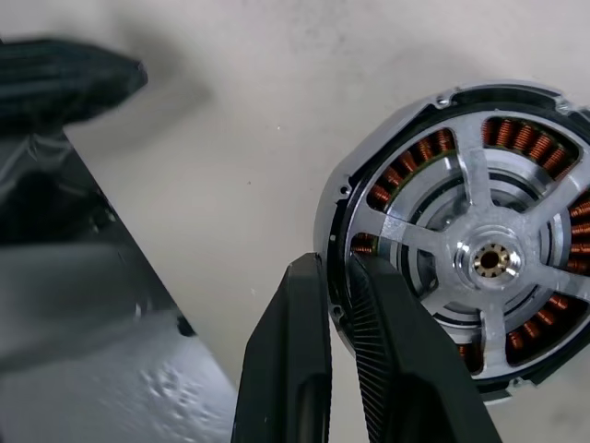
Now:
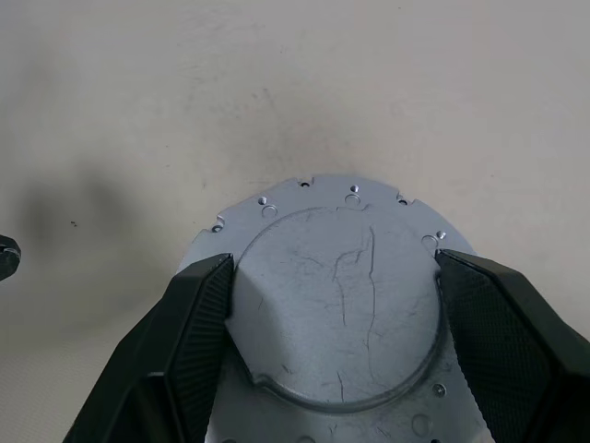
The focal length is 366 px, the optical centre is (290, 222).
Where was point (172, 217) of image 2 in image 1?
[232, 48]
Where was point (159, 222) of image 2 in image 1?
[222, 53]
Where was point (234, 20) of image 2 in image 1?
out of view
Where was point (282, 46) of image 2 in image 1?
out of view
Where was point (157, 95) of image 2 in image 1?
out of view
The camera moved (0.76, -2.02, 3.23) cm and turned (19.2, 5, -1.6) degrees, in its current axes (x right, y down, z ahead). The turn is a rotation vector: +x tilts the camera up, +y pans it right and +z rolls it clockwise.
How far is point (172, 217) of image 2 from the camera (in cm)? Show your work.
Same point in image 1: (232, 48)
Lens distortion: small
Corrected for the turn = (232, 48) rotated by (-19.2, -5, 1.6) degrees = (208, 179)
Disparity in y = 179 − 217 = -38 px
Pixels from centre = 179 − 222 = -43 px
Depth = (focal length × move down − pixels from centre × move ahead) ÷ disparity = (366 × (-2.02) − (-43) × 3.23) ÷ (-38) = (-739.32 − (-138.89)) ÷ (-38) = -600.43 ÷ (-38) = 15.8 cm
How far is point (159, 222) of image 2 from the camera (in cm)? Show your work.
Same point in image 1: (222, 53)
Lens distortion: small
Corrected for the turn = (222, 53) rotated by (-19.2, -5, 1.6) degrees = (199, 182)
Disparity in x = 199 − 159 = 40 px
Pixels from centre = 199 − 290 = -91 px
Depth = (focal length × move right − pixels from centre × move ahead) ÷ disparity = (366 × 0.76 − (-91) × 3.23) ÷ 40 = (278.16 − (-293.93)) ÷ 40 = 572.09 ÷ 40 = 14.3 cm
